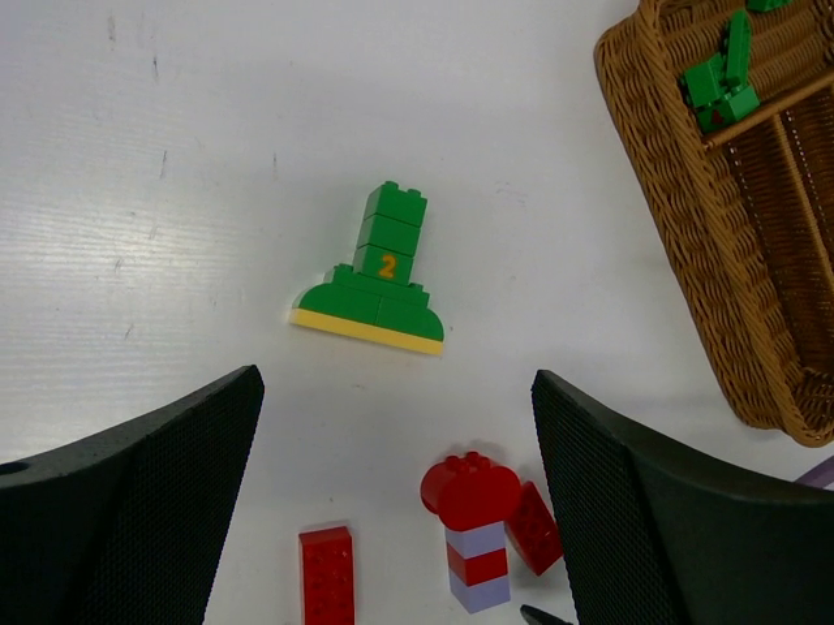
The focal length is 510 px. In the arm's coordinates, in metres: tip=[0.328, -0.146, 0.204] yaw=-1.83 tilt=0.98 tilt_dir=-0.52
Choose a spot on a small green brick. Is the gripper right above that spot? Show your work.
Small green brick: at (381, 263)
Going straight down, the gripper lands at: (301, 356)
Gap right in the image: about 0.043 m
Gap up in the image: about 0.058 m
Image right, in the arm's axes = (cos(yaw), sin(yaw)) = (cos(-1.83), sin(-1.83)) = (-0.256, -0.967)
Image up, in the arm's axes = (-sin(yaw), cos(yaw)) = (0.967, -0.256)
Move = gap right * image right + gap up * image up = 0.043 * (-0.256, -0.967) + 0.058 * (0.967, -0.256) = (0.045, -0.056) m
New position = tip + move = (0.328, -0.146) + (0.045, -0.056) = (0.373, -0.202) m
Distance to move = sqrt(0.045^2 + (-0.056)^2) = 0.072 m
Lined up (within 0.02 m)? 0.072 >= 0.02, so no
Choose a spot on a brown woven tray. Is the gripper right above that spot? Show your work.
Brown woven tray: at (739, 195)
Going straight down, the gripper lands at: (301, 356)
Gap right in the image: about 0.385 m
Gap up in the image: about 0.148 m
Image right, in the arm's axes = (cos(yaw), sin(yaw)) = (cos(-1.83), sin(-1.83)) = (-0.256, -0.967)
Image up, in the arm's axes = (-sin(yaw), cos(yaw)) = (0.967, -0.256)
Move = gap right * image right + gap up * image up = 0.385 * (-0.256, -0.967) + 0.148 * (0.967, -0.256) = (0.045, -0.410) m
New position = tip + move = (0.328, -0.146) + (0.045, -0.410) = (0.373, -0.556) m
Distance to move = sqrt(0.045^2 + (-0.410)^2) = 0.412 m
Lined up (within 0.02 m)? 0.412 >= 0.02, so no
